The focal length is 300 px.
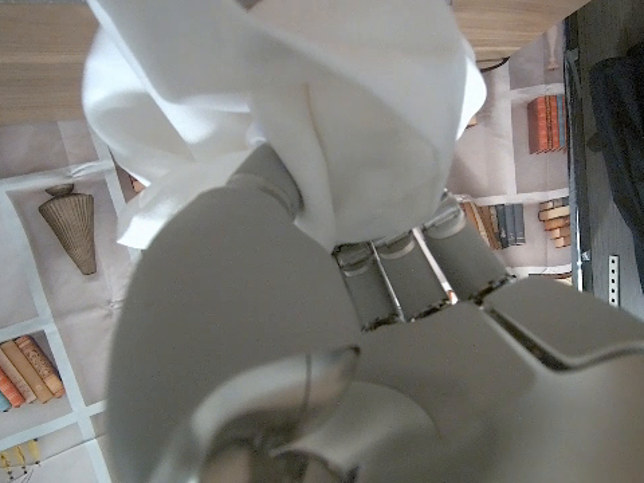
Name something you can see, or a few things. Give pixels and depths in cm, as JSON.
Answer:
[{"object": "cloth", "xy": [283, 93], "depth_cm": 9.5}]

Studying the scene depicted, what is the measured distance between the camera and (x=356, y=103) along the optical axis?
0.09 m

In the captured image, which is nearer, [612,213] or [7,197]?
[7,197]

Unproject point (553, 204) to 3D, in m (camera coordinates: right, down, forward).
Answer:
(0.520, -0.076, 0.634)

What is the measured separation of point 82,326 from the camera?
1.741 ft

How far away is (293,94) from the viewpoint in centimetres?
9.5

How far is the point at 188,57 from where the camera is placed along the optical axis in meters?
0.10

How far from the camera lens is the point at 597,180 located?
1.49 meters

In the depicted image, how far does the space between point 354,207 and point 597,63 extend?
2.12 meters

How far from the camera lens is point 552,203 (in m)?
0.63

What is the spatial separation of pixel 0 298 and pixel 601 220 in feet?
7.30

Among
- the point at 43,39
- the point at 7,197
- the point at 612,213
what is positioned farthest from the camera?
the point at 612,213

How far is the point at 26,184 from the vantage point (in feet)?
1.66

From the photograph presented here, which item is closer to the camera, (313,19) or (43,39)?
(313,19)

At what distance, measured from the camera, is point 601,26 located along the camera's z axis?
4.721 feet

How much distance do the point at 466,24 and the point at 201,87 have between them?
442 millimetres

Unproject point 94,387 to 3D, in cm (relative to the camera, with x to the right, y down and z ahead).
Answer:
(-38.8, 23.1, 53.9)

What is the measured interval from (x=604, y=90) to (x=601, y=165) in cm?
34.3
